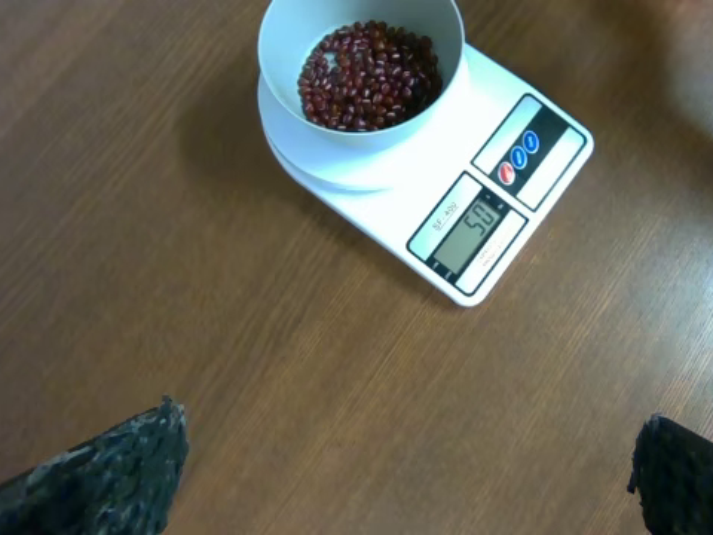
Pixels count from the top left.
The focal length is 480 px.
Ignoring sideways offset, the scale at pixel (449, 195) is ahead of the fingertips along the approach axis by 243 millimetres.
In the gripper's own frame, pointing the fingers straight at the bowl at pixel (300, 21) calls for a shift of 75 millimetres left and 79 millimetres up.
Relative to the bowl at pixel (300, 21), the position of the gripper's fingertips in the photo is lower.
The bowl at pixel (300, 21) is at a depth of 306 millimetres.
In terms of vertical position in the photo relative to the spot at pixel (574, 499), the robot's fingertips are further up.
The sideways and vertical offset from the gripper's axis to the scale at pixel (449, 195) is 21 millimetres right and 27 millimetres down.
